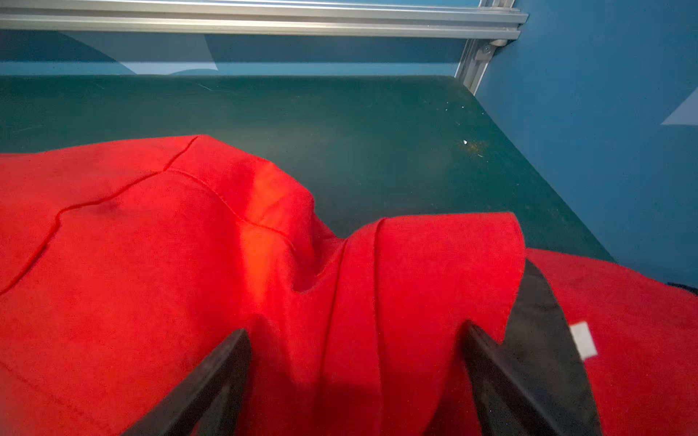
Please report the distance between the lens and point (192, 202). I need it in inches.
About 4.8 inches from the camera.
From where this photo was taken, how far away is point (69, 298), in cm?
It's roughly 9.3 centimetres from the lens.
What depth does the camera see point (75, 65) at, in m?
That's 0.346 metres.
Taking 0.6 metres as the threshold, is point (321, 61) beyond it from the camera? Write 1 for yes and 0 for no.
0
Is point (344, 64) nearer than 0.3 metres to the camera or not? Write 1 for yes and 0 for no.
0
